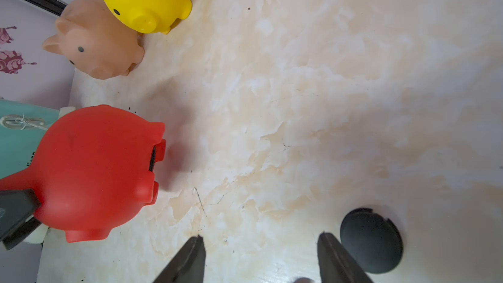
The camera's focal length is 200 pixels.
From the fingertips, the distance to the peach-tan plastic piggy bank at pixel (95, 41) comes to 36.2 centimetres.
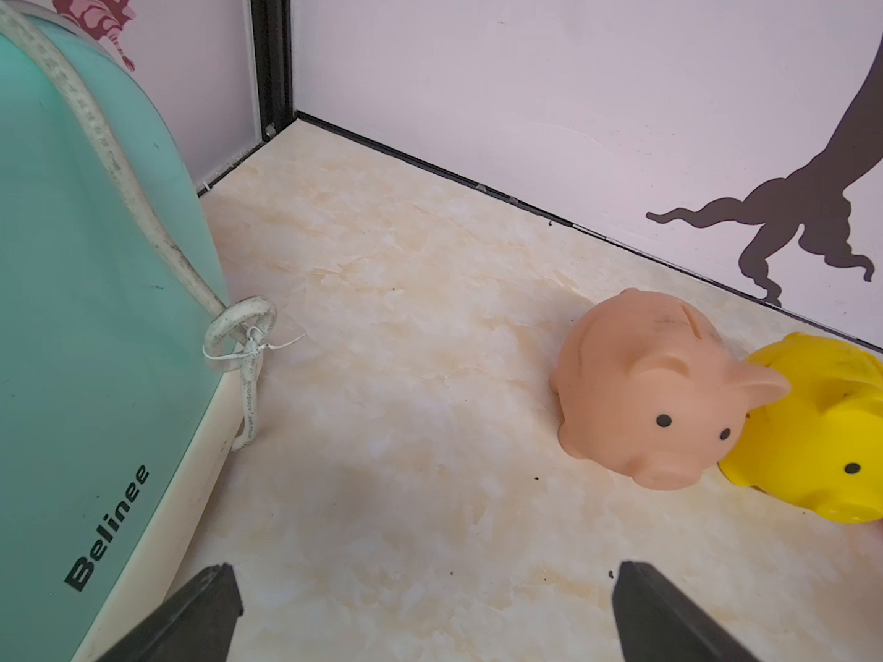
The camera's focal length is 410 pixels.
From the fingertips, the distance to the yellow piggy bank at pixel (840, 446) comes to 29.2 centimetres.
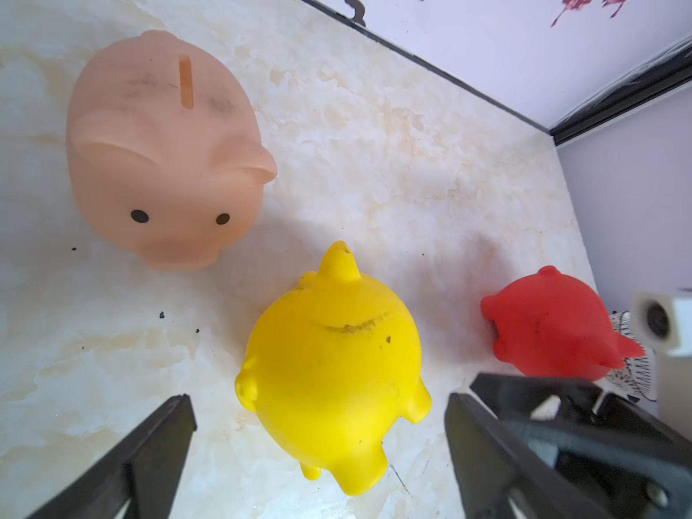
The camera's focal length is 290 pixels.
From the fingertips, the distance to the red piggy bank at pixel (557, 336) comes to 30.9 centimetres.
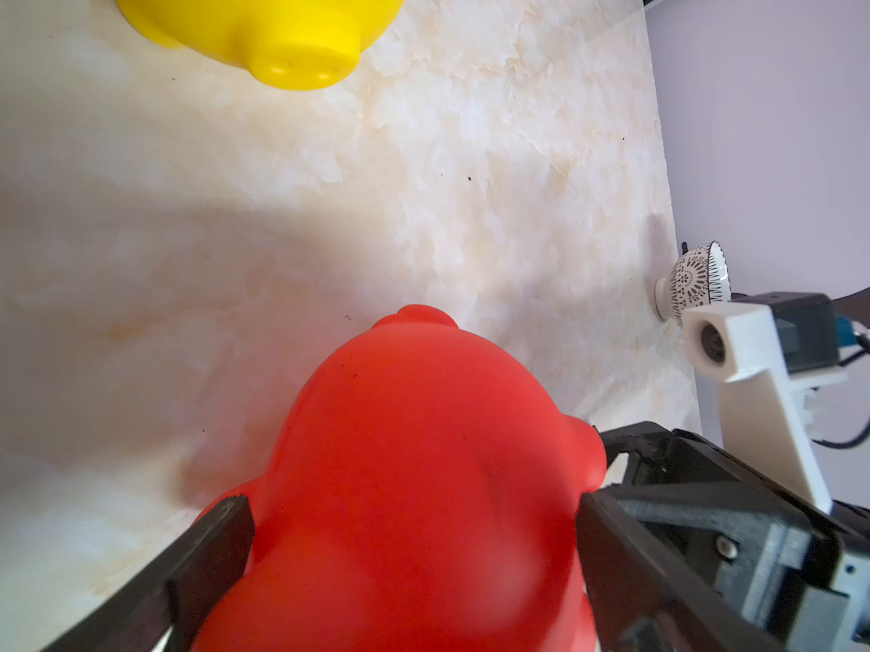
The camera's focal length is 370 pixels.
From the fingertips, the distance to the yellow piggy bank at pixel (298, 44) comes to 12.5 centimetres.
